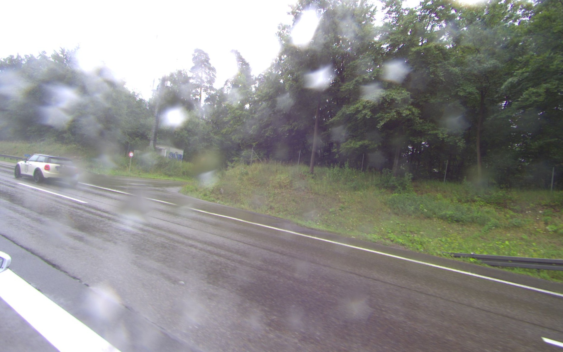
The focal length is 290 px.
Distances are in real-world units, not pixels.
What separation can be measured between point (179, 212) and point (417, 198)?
35.9 ft

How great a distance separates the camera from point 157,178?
33.3 metres

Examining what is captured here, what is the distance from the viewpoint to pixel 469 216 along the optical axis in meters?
12.2

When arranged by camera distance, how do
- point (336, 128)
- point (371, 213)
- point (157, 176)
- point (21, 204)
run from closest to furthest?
1. point (21, 204)
2. point (371, 213)
3. point (336, 128)
4. point (157, 176)

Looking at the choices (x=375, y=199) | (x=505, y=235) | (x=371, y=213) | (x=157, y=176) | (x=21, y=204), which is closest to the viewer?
(x=21, y=204)

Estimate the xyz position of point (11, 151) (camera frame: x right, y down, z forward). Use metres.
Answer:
(-38.02, -4.36, 40.58)

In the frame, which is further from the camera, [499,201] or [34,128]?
[34,128]

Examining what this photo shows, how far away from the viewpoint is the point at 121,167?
113 ft

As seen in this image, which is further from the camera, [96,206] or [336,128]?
[336,128]

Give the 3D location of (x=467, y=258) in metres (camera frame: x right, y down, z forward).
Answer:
(5.96, 2.30, 9.31)

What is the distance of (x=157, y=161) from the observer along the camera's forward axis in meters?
37.3

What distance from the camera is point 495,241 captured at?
10629 millimetres

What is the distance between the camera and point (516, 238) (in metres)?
10.6

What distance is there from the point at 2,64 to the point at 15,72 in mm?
4642

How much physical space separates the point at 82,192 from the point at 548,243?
59.6 feet

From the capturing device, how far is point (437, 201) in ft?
46.8

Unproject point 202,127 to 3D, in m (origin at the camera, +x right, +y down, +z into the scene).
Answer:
(-13.95, -9.43, 50.50)

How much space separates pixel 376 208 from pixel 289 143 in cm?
1270

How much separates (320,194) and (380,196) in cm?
311

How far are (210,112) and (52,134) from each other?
89.5 feet

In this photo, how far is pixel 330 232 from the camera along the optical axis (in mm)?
11592

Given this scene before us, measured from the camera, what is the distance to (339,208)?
46.4 ft

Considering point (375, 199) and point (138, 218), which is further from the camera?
point (375, 199)
